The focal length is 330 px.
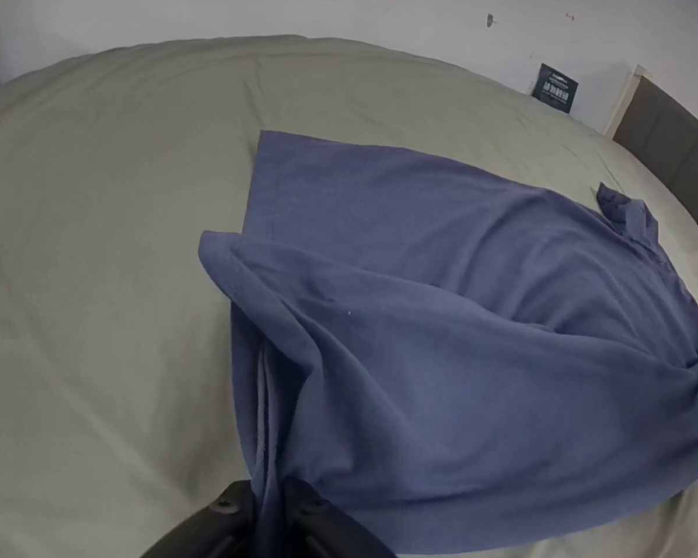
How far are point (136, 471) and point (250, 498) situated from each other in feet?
0.258

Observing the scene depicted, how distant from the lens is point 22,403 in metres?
0.109

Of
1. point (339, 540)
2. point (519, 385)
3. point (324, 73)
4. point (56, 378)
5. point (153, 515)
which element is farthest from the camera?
point (324, 73)

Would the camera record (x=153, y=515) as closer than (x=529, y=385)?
Yes

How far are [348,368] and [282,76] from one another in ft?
1.544

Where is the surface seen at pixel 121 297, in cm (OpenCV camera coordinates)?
(-13.5, 0.6, 16.7)

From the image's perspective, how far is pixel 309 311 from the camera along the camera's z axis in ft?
0.539

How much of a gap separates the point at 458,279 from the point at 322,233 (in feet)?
0.316

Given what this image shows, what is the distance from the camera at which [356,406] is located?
0.445ft

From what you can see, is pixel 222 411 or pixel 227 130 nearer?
pixel 222 411

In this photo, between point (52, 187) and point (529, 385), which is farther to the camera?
point (52, 187)

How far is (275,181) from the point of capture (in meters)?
0.257

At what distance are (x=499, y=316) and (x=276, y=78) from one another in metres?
0.437

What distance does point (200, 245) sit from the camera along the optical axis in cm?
20.0

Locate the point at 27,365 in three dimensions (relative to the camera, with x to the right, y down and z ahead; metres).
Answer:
(-0.184, 0.043, 0.123)

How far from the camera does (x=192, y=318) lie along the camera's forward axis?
0.169m

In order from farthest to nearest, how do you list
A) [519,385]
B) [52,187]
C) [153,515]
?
[52,187] → [519,385] → [153,515]

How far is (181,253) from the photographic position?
0.643 feet

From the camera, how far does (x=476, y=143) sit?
0.405 metres

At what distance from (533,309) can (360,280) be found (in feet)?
0.434

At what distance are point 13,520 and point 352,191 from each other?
316 millimetres

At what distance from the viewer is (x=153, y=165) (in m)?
0.254

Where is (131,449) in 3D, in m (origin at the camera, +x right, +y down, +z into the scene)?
(-0.100, 0.079, 0.117)
